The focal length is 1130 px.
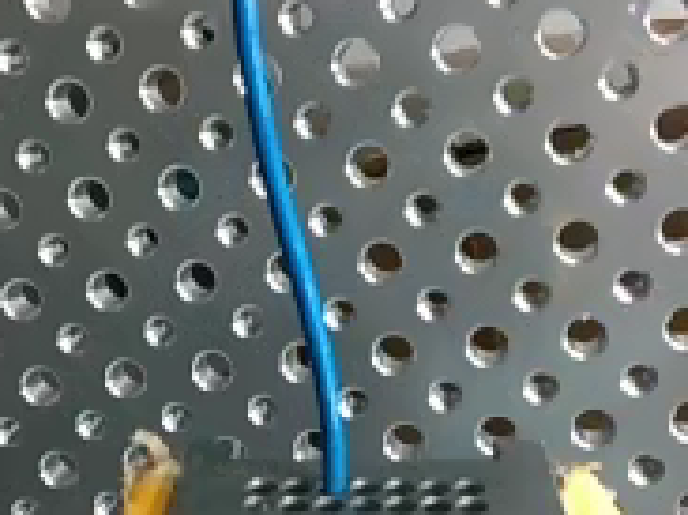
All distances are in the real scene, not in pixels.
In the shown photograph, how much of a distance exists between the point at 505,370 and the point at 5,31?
12.4 cm

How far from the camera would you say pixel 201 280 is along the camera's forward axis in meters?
0.249

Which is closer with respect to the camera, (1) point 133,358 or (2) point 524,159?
(2) point 524,159

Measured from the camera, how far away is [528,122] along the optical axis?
0.739 ft

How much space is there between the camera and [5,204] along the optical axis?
251 mm

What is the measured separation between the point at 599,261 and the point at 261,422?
0.081 meters

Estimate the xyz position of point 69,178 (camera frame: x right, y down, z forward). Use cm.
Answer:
(-5.8, -1.6, 24.1)

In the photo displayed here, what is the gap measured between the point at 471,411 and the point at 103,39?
0.356 ft

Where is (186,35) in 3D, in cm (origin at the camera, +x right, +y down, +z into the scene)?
(-3.2, -4.4, 23.2)

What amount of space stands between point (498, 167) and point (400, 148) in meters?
0.020

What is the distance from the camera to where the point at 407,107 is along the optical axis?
0.230 m

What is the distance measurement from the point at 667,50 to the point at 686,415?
0.075 m

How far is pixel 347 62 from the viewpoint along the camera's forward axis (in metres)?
0.230

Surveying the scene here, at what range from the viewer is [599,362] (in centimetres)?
23.3

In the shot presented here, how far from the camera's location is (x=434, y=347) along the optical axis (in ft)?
0.780

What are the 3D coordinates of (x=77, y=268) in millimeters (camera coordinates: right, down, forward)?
(-58, 3, 245)

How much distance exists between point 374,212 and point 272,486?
0.400 feet

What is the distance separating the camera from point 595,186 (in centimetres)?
22.6

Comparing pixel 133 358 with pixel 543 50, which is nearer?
pixel 543 50

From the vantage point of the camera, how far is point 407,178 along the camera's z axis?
9.10 inches
